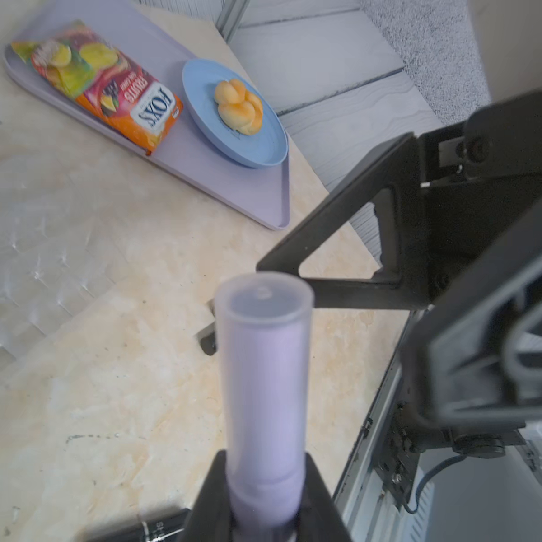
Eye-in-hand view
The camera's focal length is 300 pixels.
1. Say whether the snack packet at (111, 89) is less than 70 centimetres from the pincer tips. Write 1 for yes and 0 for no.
1
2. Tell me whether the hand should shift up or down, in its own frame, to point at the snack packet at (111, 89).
up
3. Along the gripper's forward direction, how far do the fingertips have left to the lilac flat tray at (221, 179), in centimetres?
38.6 centimetres
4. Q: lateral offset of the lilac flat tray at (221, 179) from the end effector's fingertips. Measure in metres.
0.044 metres left
